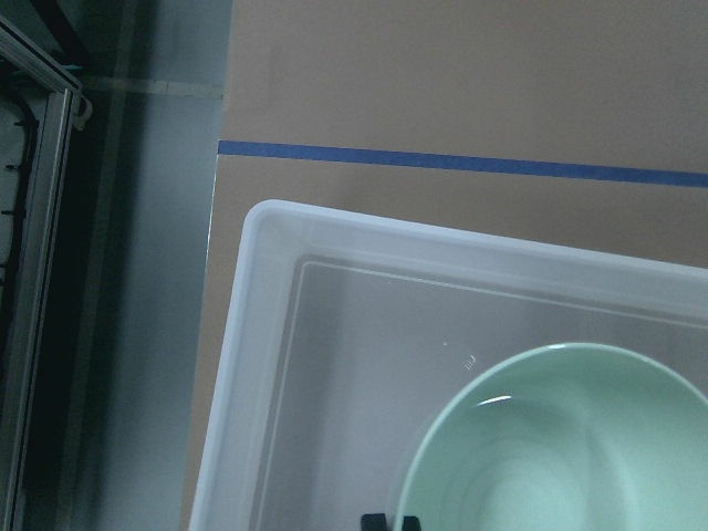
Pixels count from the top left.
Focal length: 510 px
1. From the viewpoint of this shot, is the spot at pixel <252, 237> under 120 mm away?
No
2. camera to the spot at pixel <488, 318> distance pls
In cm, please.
33.1 cm
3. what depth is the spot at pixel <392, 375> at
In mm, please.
328 mm
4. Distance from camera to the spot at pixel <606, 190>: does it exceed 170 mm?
Yes
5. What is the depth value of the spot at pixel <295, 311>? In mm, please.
334 mm
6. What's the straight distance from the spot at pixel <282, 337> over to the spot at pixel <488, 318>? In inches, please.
5.2 in
